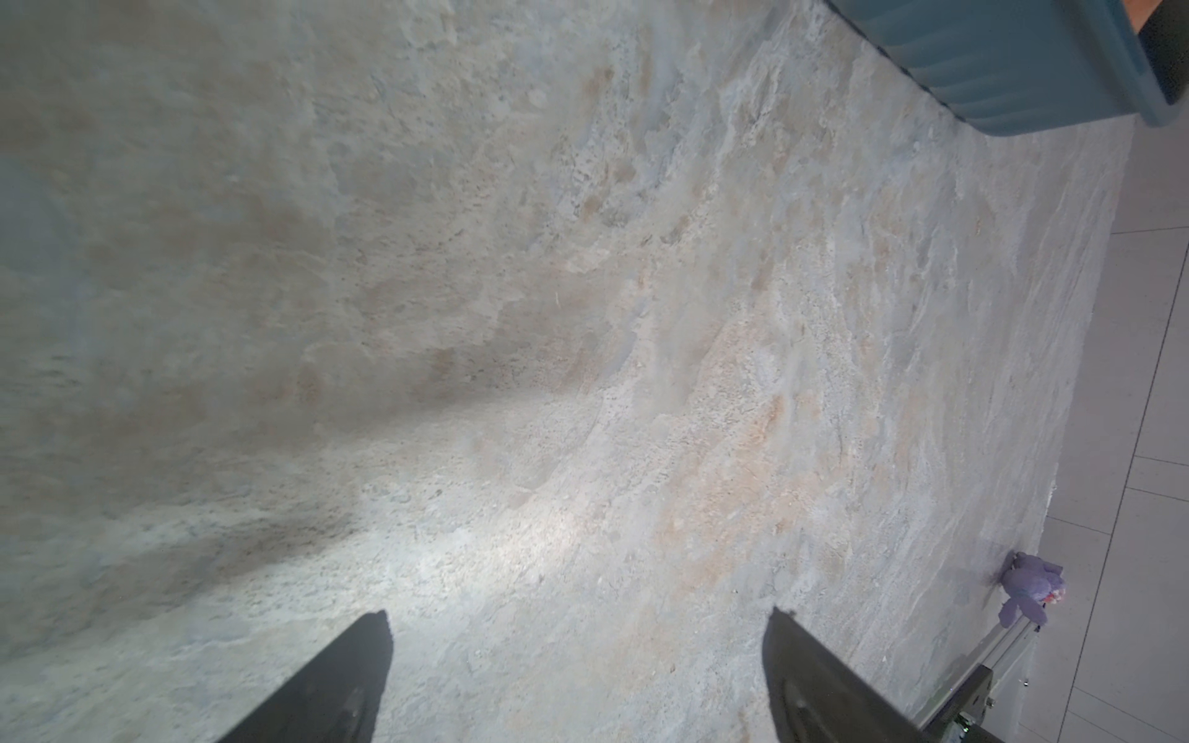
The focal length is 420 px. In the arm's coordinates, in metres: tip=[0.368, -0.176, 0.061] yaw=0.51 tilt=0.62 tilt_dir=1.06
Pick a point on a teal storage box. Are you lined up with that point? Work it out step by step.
Teal storage box: at (1030, 65)
Going straight down, the gripper lands at: (506, 524)
Error right in the picture ≈ 0.234 m
Error up in the picture ≈ 0.166 m
Picture right, in the arm's axes = (cos(yaw), sin(yaw)) = (cos(0.51), sin(0.51)) = (0.873, 0.488)
Picture up, in the arm's axes = (-sin(yaw), cos(yaw)) = (-0.488, 0.873)
Move = error right * picture right + error up * picture up = 0.234 * (0.873, 0.488) + 0.166 * (-0.488, 0.873) = (0.123, 0.259) m
Target = tip + move = (0.368, -0.176) + (0.123, 0.259) = (0.491, 0.083) m
Length of the move = sqrt(0.123^2 + 0.259^2) = 0.287 m
Lined up (within 0.02 m)? 0.287 >= 0.02, so no
